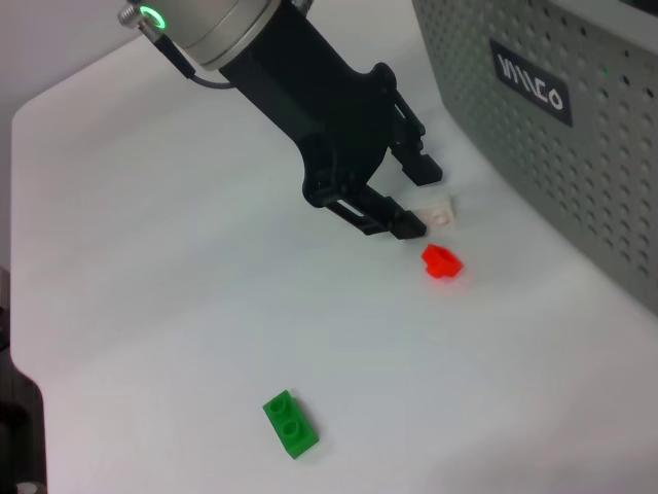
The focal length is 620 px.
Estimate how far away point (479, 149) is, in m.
0.39
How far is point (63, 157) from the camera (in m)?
0.60
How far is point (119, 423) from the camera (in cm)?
37.0
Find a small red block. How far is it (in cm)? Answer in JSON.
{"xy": [444, 265], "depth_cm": 34.0}
